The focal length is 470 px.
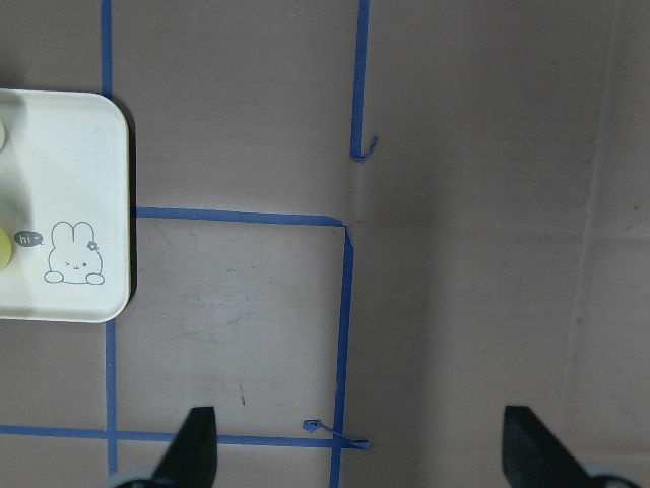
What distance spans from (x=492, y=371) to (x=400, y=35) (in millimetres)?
353

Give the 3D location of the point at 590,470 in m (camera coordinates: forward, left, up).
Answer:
(0.520, -0.291, -0.248)

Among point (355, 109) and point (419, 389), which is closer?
point (355, 109)

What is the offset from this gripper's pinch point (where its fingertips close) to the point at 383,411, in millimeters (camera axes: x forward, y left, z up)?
(343, -47, -119)

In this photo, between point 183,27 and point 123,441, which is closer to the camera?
point 183,27

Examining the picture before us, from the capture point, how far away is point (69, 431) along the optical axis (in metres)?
0.499

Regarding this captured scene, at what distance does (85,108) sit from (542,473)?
474mm

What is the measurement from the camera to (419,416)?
0.505 m

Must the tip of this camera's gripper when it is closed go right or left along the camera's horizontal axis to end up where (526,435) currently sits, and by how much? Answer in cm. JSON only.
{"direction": "right", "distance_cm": 4.2}

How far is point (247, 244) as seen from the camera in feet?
1.553

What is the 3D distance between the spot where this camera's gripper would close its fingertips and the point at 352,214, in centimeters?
32.3

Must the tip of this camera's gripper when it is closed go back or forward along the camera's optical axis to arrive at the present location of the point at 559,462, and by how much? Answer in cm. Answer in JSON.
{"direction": "back", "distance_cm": 4.7}

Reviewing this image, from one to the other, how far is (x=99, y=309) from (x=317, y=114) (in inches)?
11.59

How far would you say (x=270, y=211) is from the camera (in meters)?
0.469

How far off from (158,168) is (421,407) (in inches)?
14.41

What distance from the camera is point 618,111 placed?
46.1cm

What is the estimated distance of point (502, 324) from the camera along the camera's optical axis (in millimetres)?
491

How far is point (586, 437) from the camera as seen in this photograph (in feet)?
1.685

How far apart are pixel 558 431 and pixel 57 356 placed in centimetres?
53.8

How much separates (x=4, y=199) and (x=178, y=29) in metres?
0.237

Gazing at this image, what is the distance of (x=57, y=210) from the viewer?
0.462 m

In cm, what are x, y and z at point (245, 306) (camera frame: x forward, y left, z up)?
(48.3, 8.4, -6.2)

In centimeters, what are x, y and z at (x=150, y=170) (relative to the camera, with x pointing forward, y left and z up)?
(46.0, 17.3, 7.4)

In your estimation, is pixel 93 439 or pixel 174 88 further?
pixel 93 439

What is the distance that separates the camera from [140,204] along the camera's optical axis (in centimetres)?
46.5
